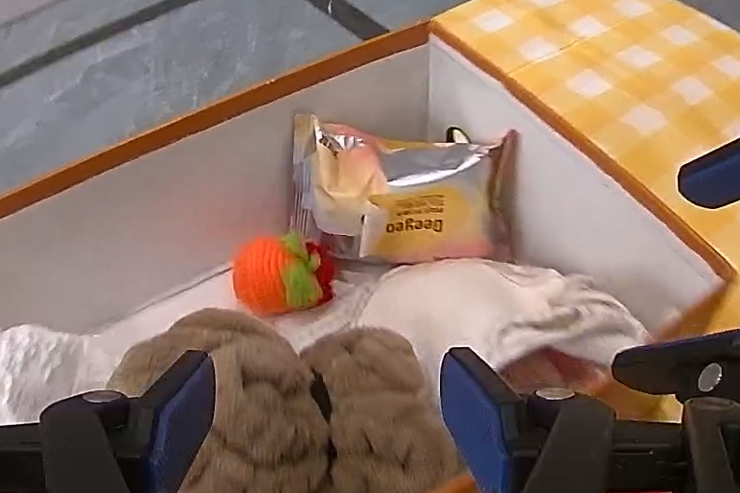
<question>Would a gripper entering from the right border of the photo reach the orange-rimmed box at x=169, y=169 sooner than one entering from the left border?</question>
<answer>No.</answer>
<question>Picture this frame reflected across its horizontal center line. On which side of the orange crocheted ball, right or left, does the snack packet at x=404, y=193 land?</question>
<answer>Right.</answer>
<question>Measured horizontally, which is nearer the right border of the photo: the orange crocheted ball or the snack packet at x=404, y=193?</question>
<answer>The snack packet.</answer>
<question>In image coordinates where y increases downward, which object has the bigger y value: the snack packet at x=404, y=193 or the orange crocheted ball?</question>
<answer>The orange crocheted ball.</answer>
